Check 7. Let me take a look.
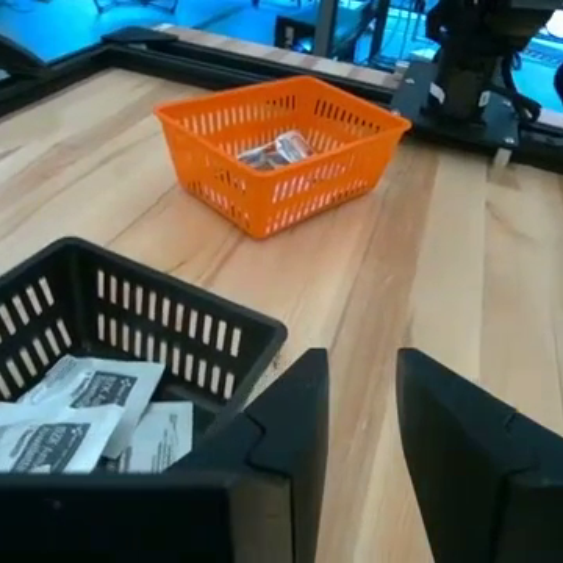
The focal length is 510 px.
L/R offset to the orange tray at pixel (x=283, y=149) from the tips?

left by 3.9 cm

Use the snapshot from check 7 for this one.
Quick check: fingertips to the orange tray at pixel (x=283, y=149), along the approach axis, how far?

30.8 cm

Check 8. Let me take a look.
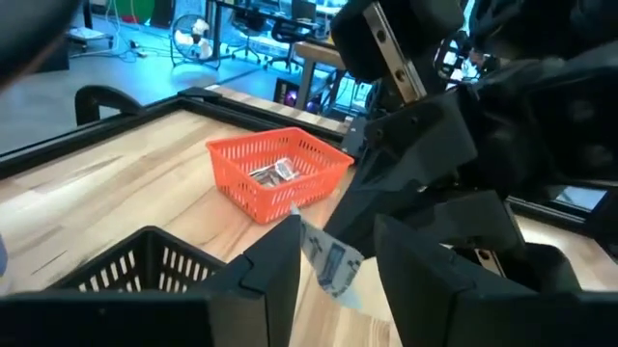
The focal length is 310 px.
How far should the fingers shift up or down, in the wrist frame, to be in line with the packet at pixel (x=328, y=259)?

down by 1.7 cm

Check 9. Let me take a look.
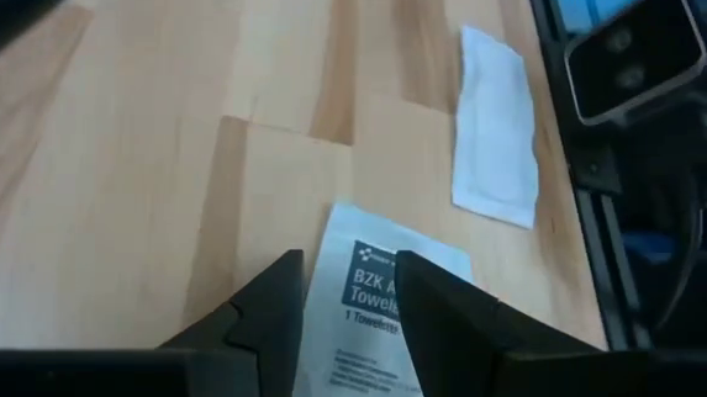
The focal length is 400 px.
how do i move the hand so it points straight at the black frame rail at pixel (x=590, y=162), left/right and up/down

right by 9.3 cm and up by 1.9 cm

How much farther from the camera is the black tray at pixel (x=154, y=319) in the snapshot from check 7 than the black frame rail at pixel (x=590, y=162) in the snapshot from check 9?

7.8 cm

